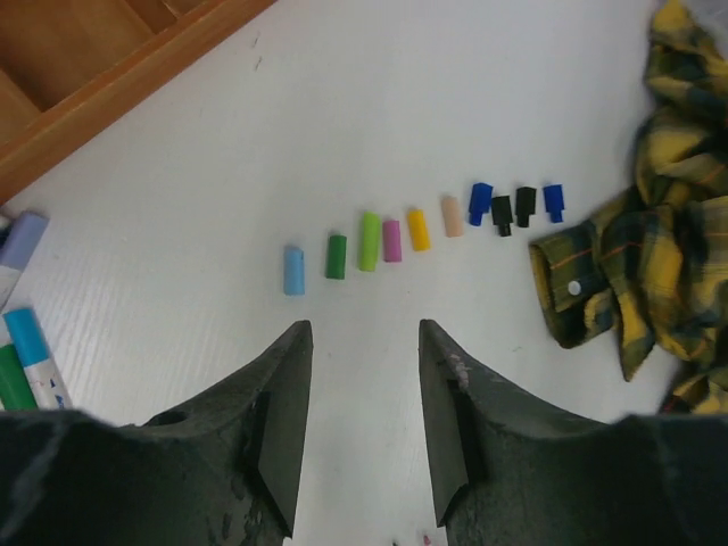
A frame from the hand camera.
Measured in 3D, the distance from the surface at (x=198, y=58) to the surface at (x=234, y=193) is 8.6 cm.
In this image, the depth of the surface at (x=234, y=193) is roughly 28.6 cm.
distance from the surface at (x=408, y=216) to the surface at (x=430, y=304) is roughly 6.9 cm
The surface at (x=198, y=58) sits 27.5 cm from the camera.
